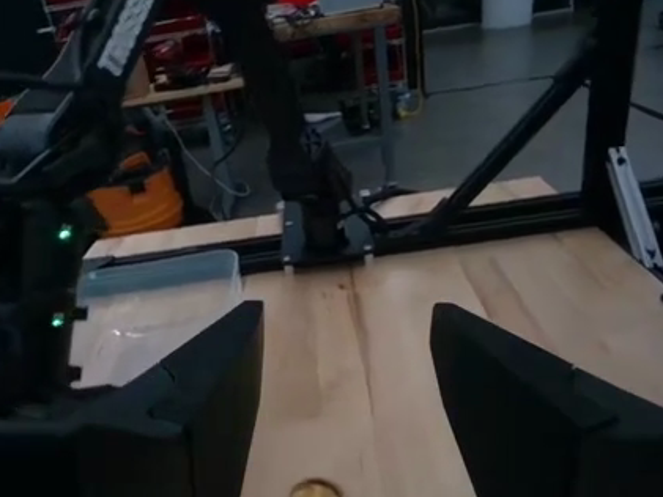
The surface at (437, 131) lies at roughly 3.74 metres from the camera.
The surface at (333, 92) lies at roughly 3.53 metres from the camera.
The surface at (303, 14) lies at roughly 2.36 metres from the camera.
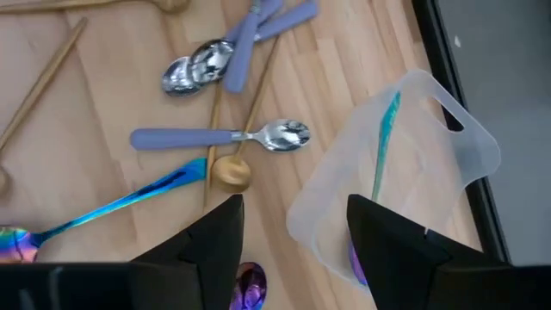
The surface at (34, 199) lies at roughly 0.22 metres from the camera.
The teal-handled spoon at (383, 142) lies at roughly 0.33 metres from the camera.
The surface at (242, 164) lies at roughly 0.27 metres from the camera.
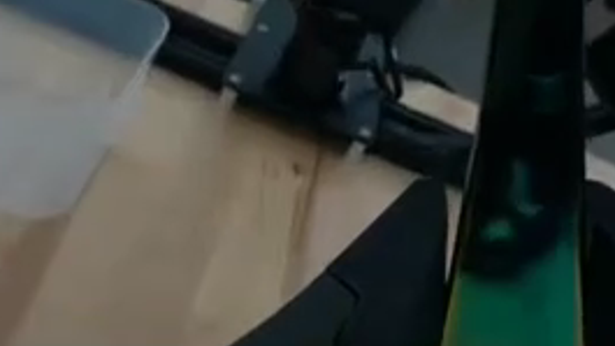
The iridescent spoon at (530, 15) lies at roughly 0.08 metres from the camera.
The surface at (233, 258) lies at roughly 0.47 metres from the camera.
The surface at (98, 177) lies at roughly 0.48 metres from the camera.
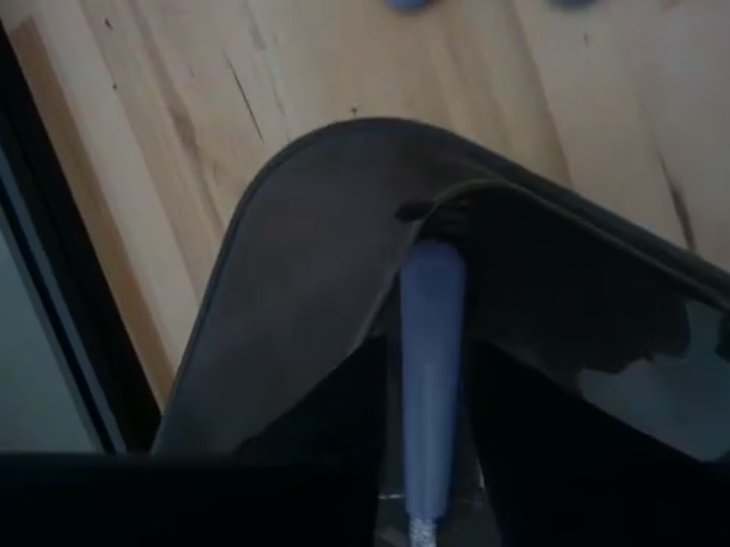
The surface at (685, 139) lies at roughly 0.12 metres from the camera.
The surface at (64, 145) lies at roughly 0.20 metres from the camera.
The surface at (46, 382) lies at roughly 0.24 metres from the camera.
